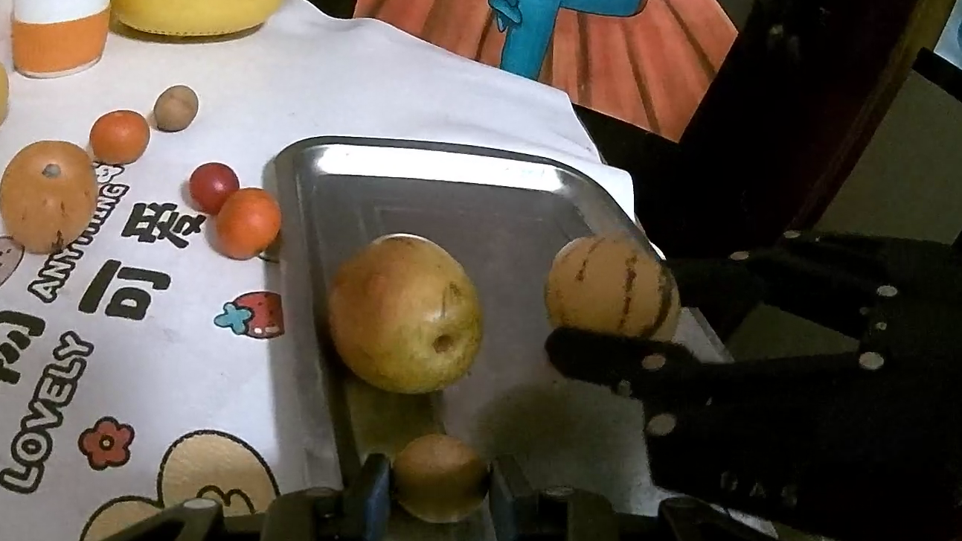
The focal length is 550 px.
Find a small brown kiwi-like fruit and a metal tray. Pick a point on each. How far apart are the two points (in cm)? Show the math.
Small brown kiwi-like fruit: at (439, 475), depth ≈ 15.1 cm
Metal tray: at (435, 170), depth ≈ 32.1 cm
Offset across the image ≈ 13.8 cm
Depth offset = 32.1 − 15.1 = 17.0 cm
Total distance = √(offset across the image² + depth offset²) = √(13.8² + 17.0²) = 21.9 cm
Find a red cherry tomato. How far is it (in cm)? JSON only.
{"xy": [213, 181], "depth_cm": 23.5}
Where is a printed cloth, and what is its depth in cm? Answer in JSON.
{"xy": [63, 296], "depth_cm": 18.3}
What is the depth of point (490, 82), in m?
0.514
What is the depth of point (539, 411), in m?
0.217
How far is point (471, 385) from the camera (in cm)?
21.6
